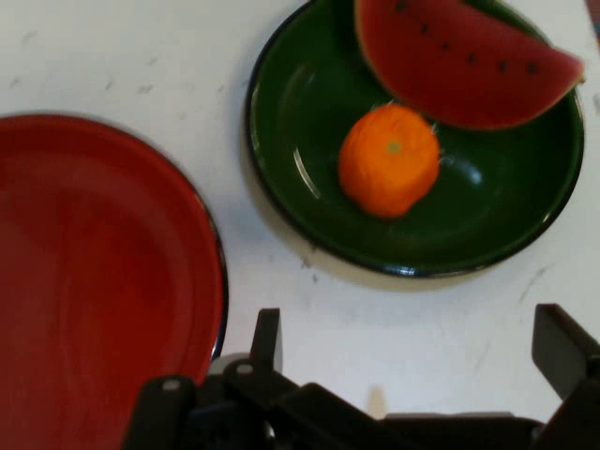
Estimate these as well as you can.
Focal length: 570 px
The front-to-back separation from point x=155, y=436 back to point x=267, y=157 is 27.1 centimetres.
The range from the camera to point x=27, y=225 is 37.3 centimetres.
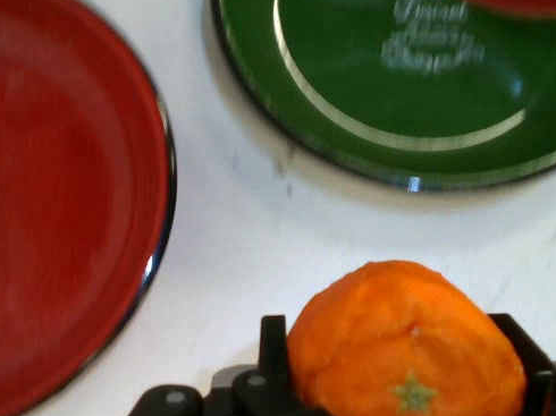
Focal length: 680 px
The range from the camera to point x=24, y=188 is 34.3 centimetres.
